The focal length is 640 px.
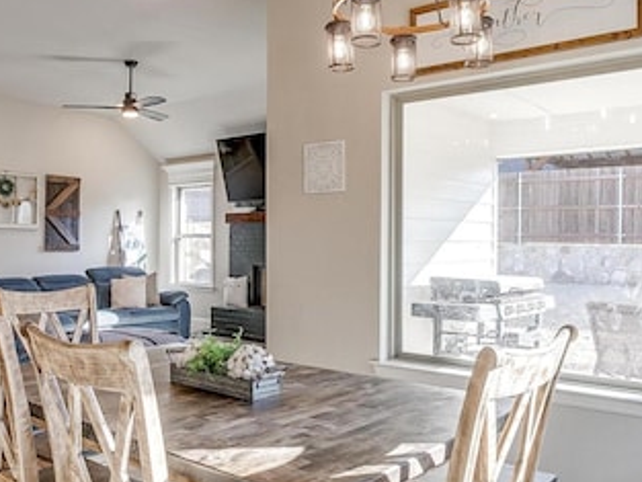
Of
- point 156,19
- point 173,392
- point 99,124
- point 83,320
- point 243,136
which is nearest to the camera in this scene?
point 173,392

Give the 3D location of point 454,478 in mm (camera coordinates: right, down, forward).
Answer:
(266, 478, 1288)

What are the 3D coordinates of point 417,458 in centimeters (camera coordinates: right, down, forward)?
(23, 52, 153)

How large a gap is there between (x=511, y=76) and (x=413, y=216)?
90 cm

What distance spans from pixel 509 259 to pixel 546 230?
243 mm

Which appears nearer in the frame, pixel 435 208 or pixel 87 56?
pixel 435 208

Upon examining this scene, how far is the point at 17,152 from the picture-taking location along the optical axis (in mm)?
7941

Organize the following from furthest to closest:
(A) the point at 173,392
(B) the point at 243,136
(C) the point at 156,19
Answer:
1. (B) the point at 243,136
2. (C) the point at 156,19
3. (A) the point at 173,392

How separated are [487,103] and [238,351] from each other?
2.04 m

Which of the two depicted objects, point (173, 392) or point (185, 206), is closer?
point (173, 392)

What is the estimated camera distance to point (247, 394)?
6.50 feet

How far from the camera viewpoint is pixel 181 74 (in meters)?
6.83

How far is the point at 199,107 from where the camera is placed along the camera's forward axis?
7.93m

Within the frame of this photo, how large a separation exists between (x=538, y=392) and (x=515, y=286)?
1860 millimetres

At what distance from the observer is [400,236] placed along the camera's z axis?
3608 mm

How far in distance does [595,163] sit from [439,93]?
87 cm

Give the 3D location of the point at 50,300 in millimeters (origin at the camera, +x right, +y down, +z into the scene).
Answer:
(-1123, 247, 2606)

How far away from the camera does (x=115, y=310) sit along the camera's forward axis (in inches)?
274

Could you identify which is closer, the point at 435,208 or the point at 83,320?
the point at 83,320

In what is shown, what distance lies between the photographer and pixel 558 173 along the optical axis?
10.5 ft

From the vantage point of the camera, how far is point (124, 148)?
9035 mm

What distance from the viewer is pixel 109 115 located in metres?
8.78

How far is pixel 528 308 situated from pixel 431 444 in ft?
6.14
